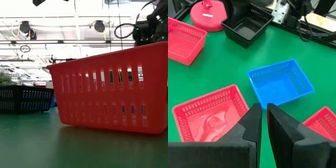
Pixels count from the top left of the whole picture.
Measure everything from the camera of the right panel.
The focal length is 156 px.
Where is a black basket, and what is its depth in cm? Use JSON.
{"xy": [246, 29], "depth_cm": 55.4}
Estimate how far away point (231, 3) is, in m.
0.374
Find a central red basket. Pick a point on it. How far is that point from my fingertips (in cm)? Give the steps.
Where the fingertips would meet: pixel (264, 110), depth ≈ 11.0 cm
Central red basket: pixel (210, 115), depth ≈ 38.9 cm
Ahead = object depth - fingertip depth = 38.9 - 11.0 = 27.9 cm
Right of the fingertips ≈ -10.9 cm
Down from the fingertips ≈ 6.1 cm
Straight-line distance = √(ahead² + right² + down²) = √(27.9² + (-10.9)² + 6.1²) = 30.6 cm
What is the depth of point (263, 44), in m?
0.539
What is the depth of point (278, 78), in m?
0.474
